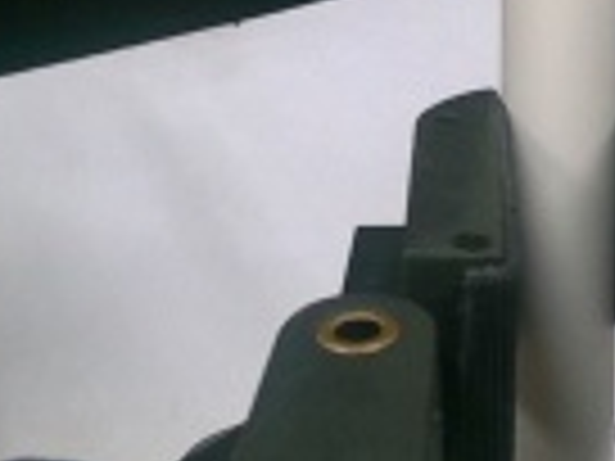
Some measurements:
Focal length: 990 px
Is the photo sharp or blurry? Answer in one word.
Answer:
Blurry
please estimate depth for the spot at (x=562, y=24)
Roughly is fine.
Answer:
89 mm.
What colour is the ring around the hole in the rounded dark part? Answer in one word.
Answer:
Gold
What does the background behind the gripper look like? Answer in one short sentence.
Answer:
It is a mostly plain, pale surface.
